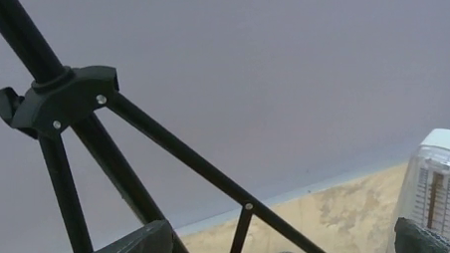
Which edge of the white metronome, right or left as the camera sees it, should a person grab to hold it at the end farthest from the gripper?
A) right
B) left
A)
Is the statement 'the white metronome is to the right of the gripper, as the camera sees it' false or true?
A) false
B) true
B)
